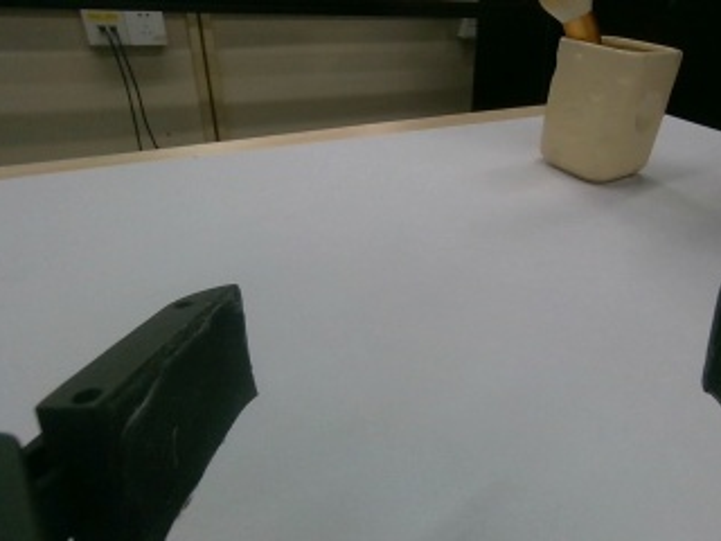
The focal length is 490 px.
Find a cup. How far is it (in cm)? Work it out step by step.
Position in the image: (611, 84)
Edge pixels: (548, 97), (660, 121)
Apparent size = √((660 − 548)² + (121 − 97)²) = 115 px
Actual size ≈ 9.8 cm
Depth = focal length × actual size ÷ apparent size = 490 × 9.8 ÷ 115 = 41.8 cm
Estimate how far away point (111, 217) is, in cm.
31.3
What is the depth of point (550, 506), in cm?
16.9
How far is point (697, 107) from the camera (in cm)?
89.3
